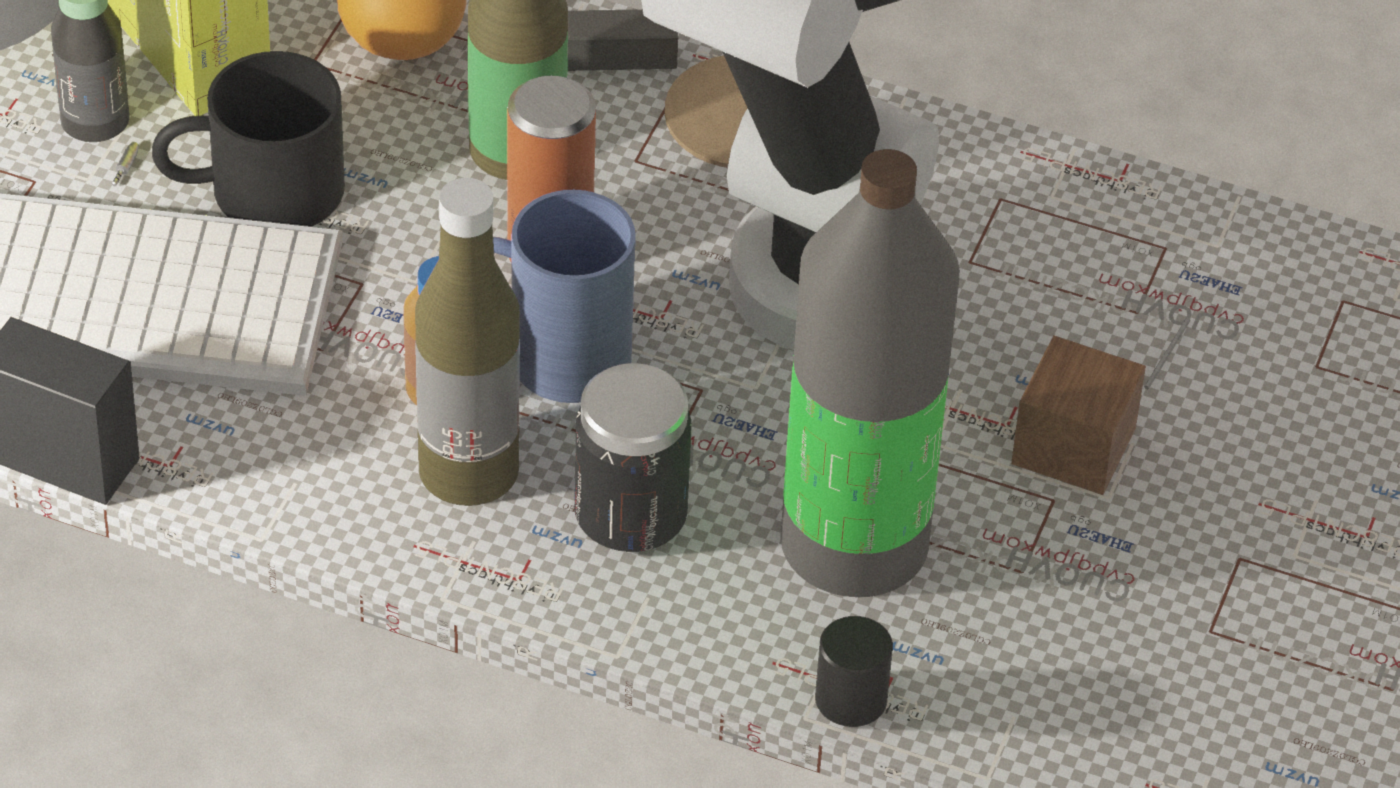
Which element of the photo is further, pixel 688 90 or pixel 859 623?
pixel 688 90

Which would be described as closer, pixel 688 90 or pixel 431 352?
pixel 431 352

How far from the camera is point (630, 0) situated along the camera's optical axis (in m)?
4.002

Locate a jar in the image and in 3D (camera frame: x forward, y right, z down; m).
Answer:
(632,458), at (2.517, -0.039, 0.037)

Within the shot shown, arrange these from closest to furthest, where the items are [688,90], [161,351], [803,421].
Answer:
[803,421] < [161,351] < [688,90]

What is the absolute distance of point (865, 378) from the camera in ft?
7.948

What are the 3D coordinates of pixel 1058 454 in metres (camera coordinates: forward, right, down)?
(2.612, 0.213, 0.036)

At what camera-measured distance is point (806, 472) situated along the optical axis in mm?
2505

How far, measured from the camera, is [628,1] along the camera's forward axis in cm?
400.1

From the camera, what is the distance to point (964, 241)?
9.052ft

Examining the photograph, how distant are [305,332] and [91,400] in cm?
18.4

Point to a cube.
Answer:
(1078, 414)

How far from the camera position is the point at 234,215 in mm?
2744

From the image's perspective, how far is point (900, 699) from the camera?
251.6 cm

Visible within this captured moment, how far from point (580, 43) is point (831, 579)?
1.500 ft

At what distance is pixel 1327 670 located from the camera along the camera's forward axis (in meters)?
2.540

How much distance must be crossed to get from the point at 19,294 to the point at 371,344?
21.6cm

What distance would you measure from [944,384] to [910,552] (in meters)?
0.131

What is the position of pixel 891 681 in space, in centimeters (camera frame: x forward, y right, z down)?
(252.4, 11.0, 16.5)
